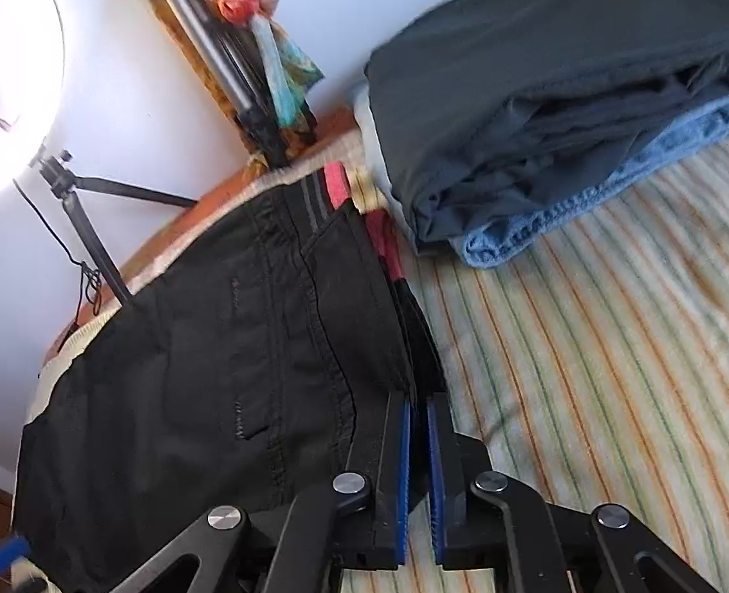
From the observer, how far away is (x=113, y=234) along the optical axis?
0.46m

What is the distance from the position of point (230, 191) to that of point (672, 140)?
40.3 cm

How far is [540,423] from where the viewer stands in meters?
0.13

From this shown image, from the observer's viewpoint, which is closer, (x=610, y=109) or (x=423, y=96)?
(x=610, y=109)

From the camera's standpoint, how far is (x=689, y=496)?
83 millimetres

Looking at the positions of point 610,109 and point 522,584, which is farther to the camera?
point 610,109

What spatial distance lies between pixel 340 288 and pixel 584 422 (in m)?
0.12

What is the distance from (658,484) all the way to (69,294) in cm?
71.1

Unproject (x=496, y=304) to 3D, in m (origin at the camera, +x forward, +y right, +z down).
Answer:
(0.166, 0.056, 0.003)

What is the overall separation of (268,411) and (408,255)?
10.6cm

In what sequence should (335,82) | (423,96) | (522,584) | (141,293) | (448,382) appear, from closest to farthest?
1. (522,584)
2. (448,382)
3. (423,96)
4. (141,293)
5. (335,82)

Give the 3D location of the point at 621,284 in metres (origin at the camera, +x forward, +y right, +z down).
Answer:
(0.138, 0.103, -0.006)

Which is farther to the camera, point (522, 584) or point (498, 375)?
point (498, 375)

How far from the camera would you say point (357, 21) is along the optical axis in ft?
1.10

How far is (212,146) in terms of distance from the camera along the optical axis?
410mm

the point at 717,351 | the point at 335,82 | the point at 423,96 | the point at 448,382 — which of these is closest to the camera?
the point at 717,351

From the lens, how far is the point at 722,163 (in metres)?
0.14

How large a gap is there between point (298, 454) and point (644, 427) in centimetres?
13.9

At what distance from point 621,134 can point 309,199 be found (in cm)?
16.7

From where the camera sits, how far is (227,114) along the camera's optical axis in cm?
36.8

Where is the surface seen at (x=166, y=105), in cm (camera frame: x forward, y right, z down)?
(36.1, -22.0, -20.5)

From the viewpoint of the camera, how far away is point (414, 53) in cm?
22.8

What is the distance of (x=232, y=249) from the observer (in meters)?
0.26
